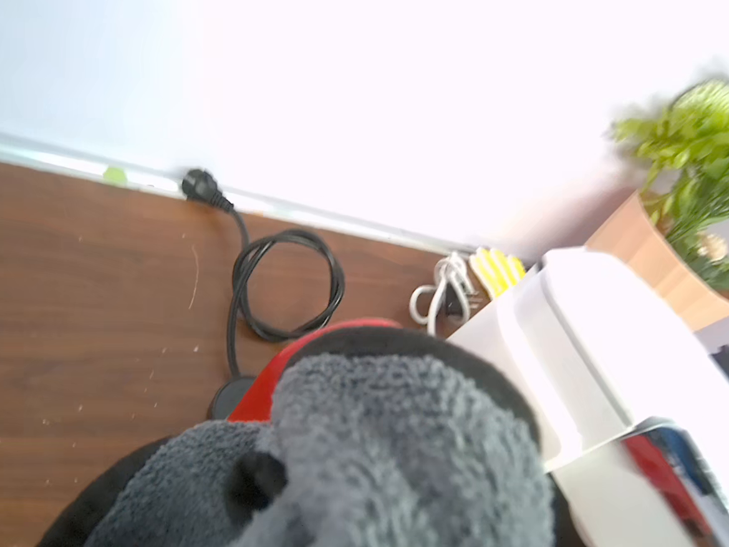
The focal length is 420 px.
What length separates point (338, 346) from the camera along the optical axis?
0.070 m

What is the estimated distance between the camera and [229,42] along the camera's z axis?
0.380m

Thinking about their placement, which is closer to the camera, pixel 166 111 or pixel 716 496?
pixel 716 496

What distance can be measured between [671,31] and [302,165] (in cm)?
42.3

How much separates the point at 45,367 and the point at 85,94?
0.233 meters

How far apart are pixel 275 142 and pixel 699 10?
1.521 feet

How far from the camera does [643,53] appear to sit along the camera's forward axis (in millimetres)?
477

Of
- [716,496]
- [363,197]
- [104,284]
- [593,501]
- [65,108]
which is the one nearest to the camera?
[716,496]

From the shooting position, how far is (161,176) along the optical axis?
17.80 inches

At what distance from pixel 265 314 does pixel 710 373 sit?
34.2 cm

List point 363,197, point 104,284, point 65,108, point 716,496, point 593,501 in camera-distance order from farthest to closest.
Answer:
point 363,197, point 65,108, point 104,284, point 593,501, point 716,496

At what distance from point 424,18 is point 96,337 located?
0.383 meters

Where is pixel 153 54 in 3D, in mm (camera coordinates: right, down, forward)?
(-184, -177, 375)

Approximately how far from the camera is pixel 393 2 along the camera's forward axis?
0.381 m

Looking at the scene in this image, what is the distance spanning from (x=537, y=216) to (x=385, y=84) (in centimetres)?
34.6

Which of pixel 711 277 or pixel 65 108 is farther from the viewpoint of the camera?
pixel 711 277

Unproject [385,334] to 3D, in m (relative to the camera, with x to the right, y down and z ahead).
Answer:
(0.004, 0.010, 0.070)

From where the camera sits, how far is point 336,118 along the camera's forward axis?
1.511 ft

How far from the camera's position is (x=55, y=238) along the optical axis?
359 mm

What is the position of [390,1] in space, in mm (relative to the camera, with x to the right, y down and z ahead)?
(22, -221, 379)

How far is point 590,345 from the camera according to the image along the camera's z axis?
216 millimetres

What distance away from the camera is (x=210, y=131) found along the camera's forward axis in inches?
17.43

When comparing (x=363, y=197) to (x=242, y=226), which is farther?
(x=363, y=197)
